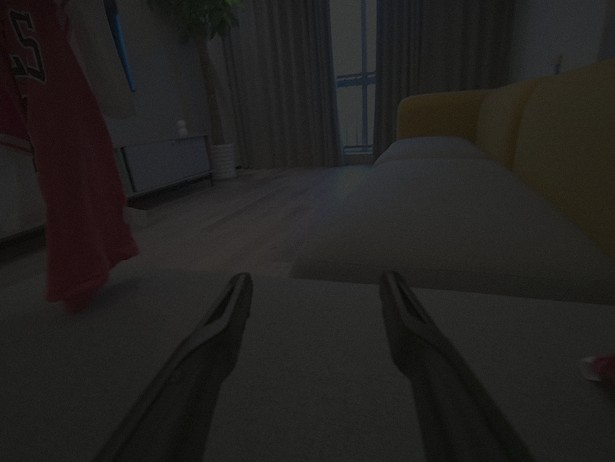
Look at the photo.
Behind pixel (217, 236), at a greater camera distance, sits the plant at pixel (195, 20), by 1.19 m.
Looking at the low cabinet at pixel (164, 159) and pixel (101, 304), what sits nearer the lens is pixel (101, 304).
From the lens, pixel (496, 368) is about 0.24 m away.
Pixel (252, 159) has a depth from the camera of 4.09 m.
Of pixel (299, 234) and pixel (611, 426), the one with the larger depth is pixel (299, 234).
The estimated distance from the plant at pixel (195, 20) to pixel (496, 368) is 3.57 m.
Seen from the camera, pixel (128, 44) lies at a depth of 2.63 m.
